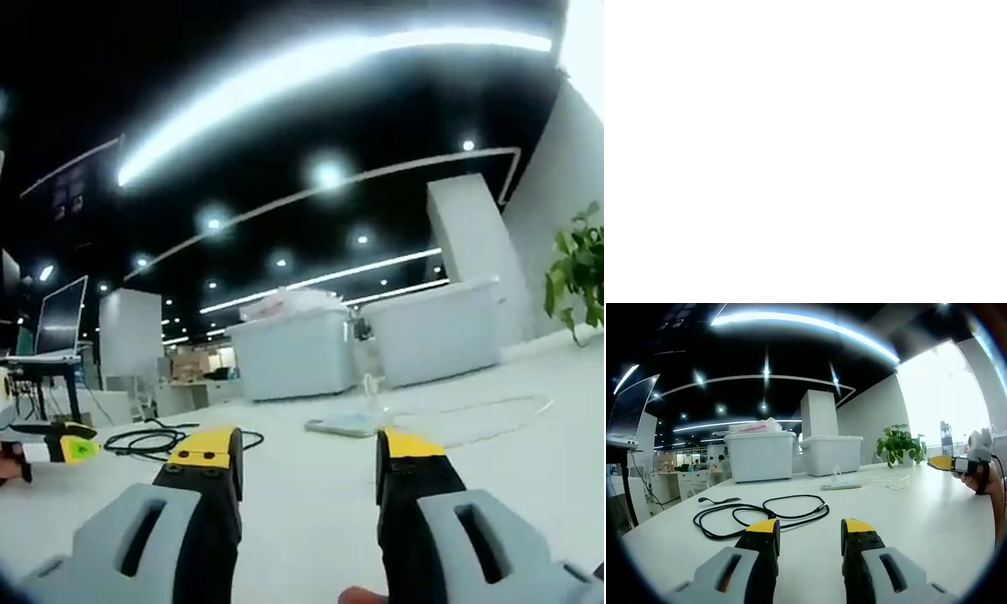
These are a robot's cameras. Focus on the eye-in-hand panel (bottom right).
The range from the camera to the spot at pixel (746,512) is 255 millimetres.
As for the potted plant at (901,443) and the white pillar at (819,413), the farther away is the white pillar.
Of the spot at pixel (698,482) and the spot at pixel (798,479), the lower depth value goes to the spot at pixel (798,479).
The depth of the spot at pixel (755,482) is 702 millimetres.
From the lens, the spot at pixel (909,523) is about 142 millimetres away.
